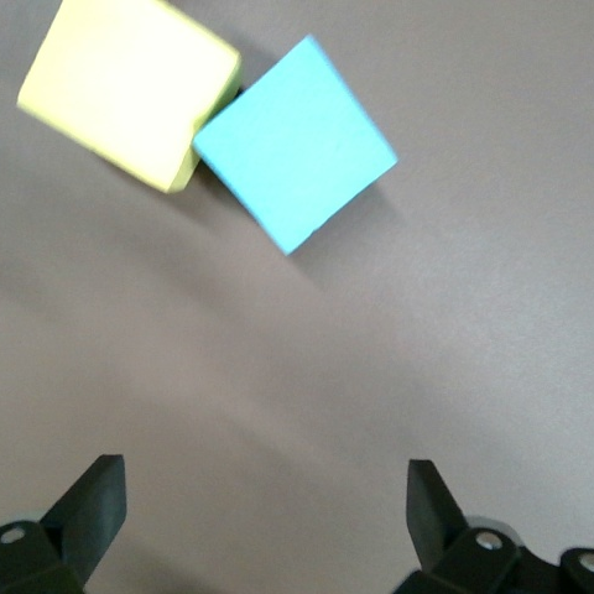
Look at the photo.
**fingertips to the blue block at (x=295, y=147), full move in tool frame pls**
right: 0.9 cm / up: 12.0 cm / forward: 3.4 cm

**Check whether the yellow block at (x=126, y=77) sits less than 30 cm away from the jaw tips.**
yes

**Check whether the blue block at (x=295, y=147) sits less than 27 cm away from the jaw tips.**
yes

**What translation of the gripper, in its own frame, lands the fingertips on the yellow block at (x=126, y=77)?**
left: 5.3 cm / up: 14.4 cm / forward: 2.5 cm

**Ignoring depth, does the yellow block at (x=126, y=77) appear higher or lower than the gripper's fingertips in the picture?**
higher

